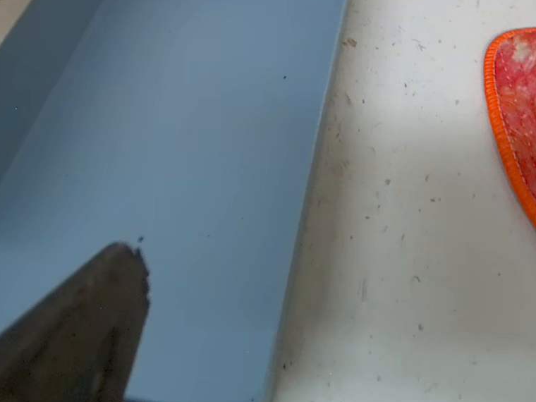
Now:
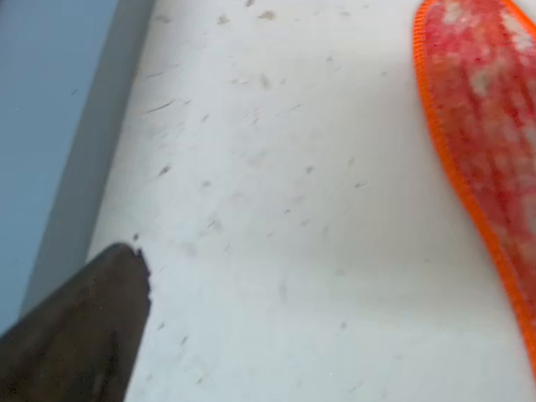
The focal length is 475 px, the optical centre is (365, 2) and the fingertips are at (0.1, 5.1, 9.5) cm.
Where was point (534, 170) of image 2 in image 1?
out of view
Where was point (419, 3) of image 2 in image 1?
[490, 42]
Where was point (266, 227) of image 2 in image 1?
[348, 230]
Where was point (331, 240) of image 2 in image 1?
[408, 249]
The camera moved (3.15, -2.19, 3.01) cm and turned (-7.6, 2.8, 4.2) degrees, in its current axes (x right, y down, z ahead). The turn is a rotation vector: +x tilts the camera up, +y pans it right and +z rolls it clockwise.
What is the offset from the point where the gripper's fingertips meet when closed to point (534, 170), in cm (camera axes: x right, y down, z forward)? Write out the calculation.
Same point in image 1: out of view, so can't triangulate
Depth ≈ 21.4 cm
Right of the camera ≈ 7.6 cm
Down from the camera ≈ 7.1 cm
From the fingertips = (right, down, depth) − fingertips = (7.6, 7.1, 21.4) − (0.1, 5.1, 9.5) = (7.5, 2.0, 11.9) cm
Is that point where the fingertips would close? no
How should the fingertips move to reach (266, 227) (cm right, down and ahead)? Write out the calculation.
Same point in image 1: (348, 230)
Lens distortion: small
Corrected for the turn = (348, 230) rotated by (7.6, -2.8, -4.2) degrees = (340, 159)
Disparity in x = 340 − 266 = 74 px
Pixels from centre = 340 − 365 = -25 px
Depth = (focal length × move right − pixels from centre × move ahead) / disparity = (475 × 3.15 − (-25) × 3.01) / 74 = (1496.25 − (-75.25)) / 74 = 1571.5 / 74 = 21.2 cm
Right of the camera ≈ -4.5 cm
Down from the camera ≈ 9.4 cm
From the fingertips = (right, down, depth) − fingertips = (-4.5, 9.4, 21.2) − (0.1, 5.1, 9.5) = (-4.6, 4.3, 11.7) cm
Is that point where the fingertips would close? no
